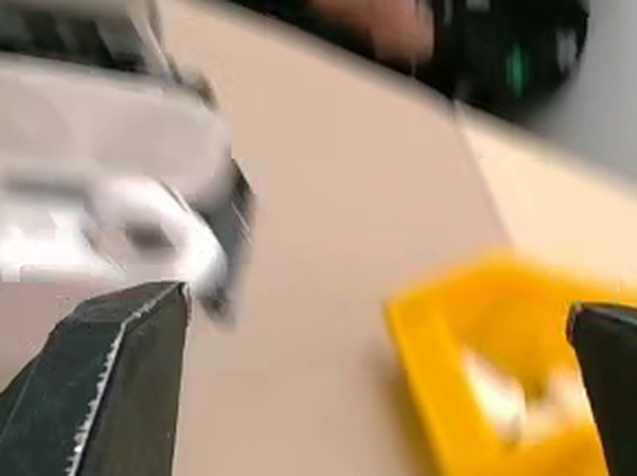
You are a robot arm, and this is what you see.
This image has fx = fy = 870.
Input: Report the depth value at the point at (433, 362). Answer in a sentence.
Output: I'd say 392 mm.
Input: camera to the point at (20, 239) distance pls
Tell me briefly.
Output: Around 142 mm.
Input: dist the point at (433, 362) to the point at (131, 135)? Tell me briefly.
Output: ~262 mm
